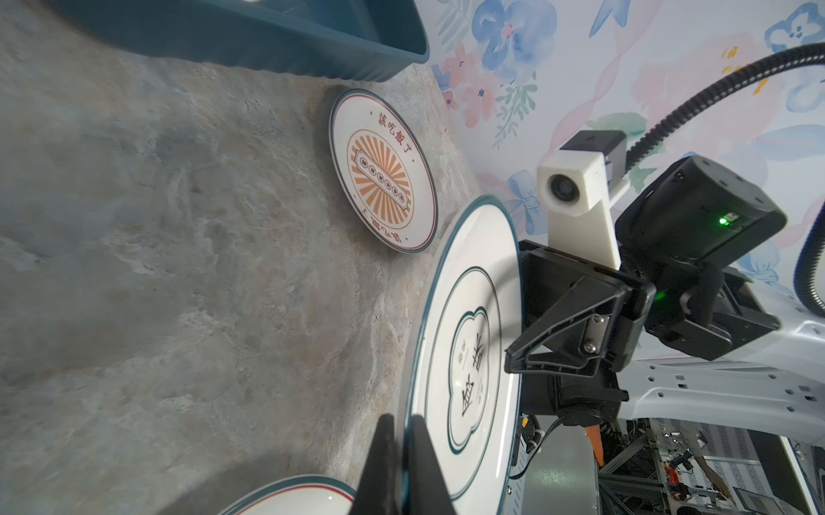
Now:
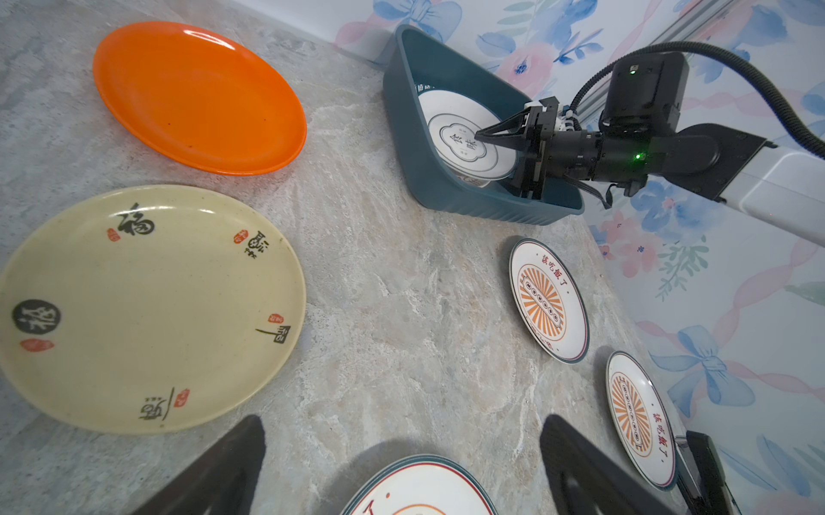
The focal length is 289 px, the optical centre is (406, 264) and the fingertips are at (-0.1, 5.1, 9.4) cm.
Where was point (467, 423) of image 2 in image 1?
[296, 397]
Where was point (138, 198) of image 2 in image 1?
out of view
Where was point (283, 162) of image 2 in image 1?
out of view
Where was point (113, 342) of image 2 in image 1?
out of view
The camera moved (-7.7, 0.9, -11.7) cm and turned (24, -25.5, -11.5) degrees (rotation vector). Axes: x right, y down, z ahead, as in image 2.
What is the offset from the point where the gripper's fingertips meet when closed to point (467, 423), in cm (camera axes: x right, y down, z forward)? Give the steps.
Match in image 1: (296, 397)
Lens distortion: small
With the camera's turn undone = (296, 397) rotated by (-24, 25.5, 11.5) degrees = (375, 545)
Shift in y = 545 - 423 = 122 px
Pixels from centre = 545 - 264 = 281 px
Depth = (focal length · move down - pixels from centre · move ahead) / shift = (289 · 0.9 - 281 · (-11.7)) / 122 = (260.1 - (-3287.7)) / 122 = 3547.8 / 122 = 29.1 cm
Right of the camera ≈ 6.2 cm
Down from the camera ≈ 15.0 cm
From the fingertips = (right, down, depth) - fingertips = (6.2, 15.0, 29.1) - (-0.1, 5.1, 9.4) = (6.3, 9.9, 19.7) cm
If I closed now, would that point be between the fingertips? no
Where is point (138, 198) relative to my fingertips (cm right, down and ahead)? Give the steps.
Match in image 1: out of view, so can't triangulate
Estimated depth ≈ 19.6 cm
Right of the camera ≈ -18.2 cm
Down from the camera ≈ -4.2 cm
From the fingertips = (right, down, depth) - fingertips = (-18.2, -4.2, 19.6) - (-0.1, 5.1, 9.4) = (-18.1, -9.3, 10.2) cm
If I closed now, would that point be between the fingertips? no
